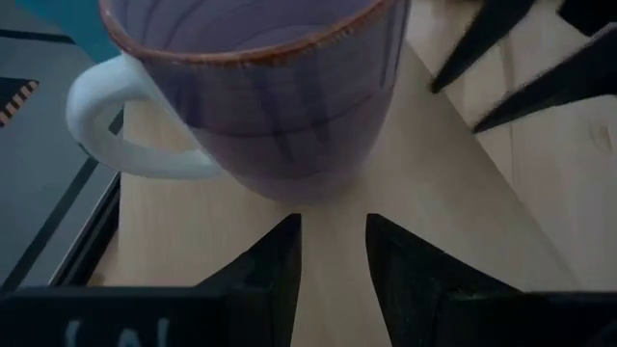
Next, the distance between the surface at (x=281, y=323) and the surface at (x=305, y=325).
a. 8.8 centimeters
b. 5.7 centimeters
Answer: b
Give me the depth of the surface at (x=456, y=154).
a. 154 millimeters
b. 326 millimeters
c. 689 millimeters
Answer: a
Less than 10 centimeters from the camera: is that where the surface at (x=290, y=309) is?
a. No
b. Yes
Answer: b
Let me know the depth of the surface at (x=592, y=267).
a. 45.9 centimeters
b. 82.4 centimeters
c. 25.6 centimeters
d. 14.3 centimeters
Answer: c
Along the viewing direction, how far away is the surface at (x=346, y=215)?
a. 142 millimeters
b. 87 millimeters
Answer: a
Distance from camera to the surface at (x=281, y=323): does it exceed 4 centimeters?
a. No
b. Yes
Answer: b
